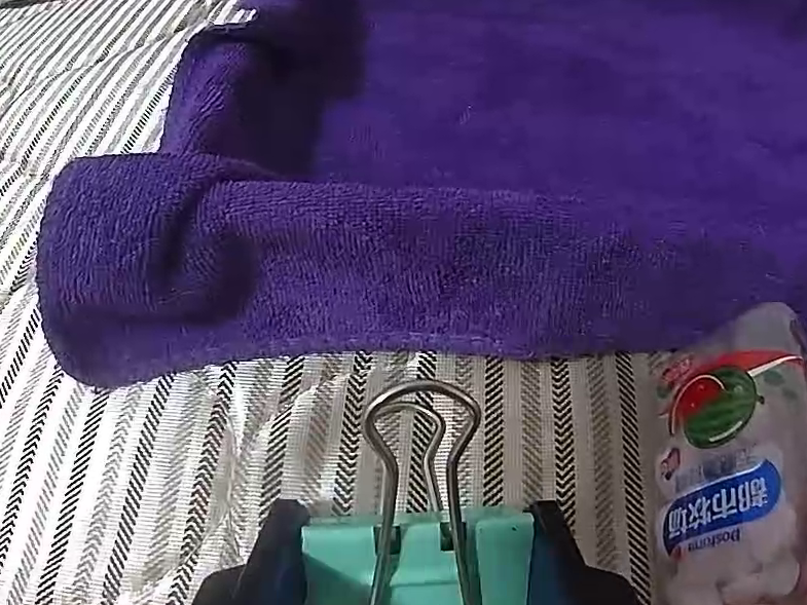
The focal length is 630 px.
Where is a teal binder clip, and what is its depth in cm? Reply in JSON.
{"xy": [438, 578], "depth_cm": 10.6}
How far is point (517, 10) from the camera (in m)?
0.243
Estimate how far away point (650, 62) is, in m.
0.223
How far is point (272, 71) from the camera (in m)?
0.172
